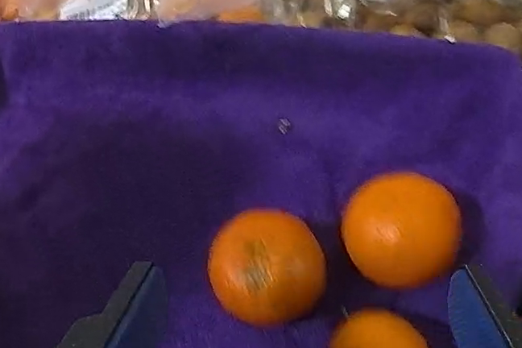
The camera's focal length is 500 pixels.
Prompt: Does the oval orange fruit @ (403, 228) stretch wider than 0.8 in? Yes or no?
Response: yes

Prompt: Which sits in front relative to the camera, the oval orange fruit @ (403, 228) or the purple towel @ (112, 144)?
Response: the oval orange fruit

